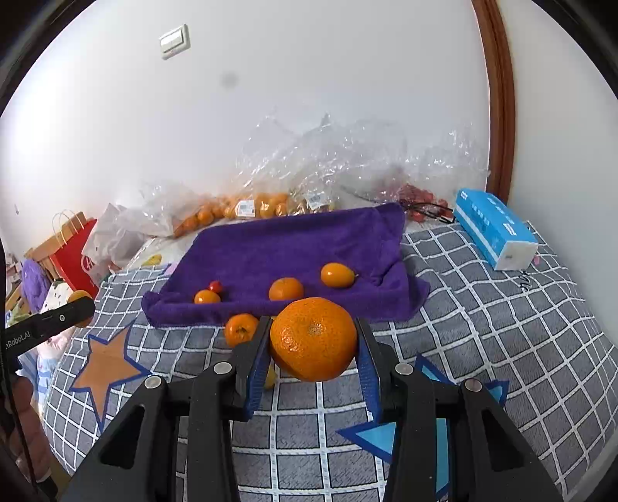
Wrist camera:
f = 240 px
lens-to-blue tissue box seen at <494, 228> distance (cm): 26.3
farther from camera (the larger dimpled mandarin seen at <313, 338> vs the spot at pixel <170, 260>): spot at pixel <170, 260>
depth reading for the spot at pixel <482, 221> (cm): 29.2
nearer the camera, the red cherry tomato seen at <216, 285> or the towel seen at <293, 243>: red cherry tomato
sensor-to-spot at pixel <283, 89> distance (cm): 42.7
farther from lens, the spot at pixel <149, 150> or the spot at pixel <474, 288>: spot at pixel <149, 150>
